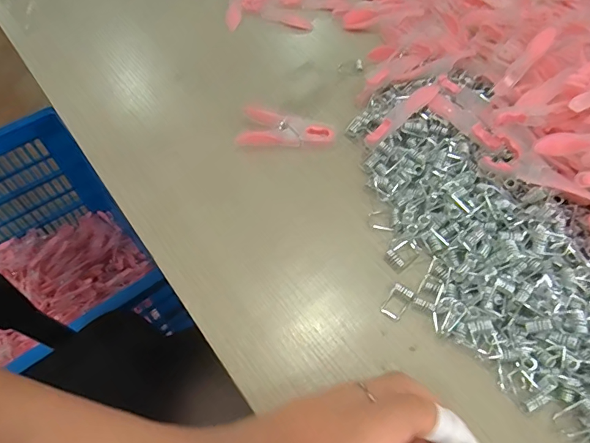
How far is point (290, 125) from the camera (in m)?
0.335
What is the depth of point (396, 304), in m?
0.268
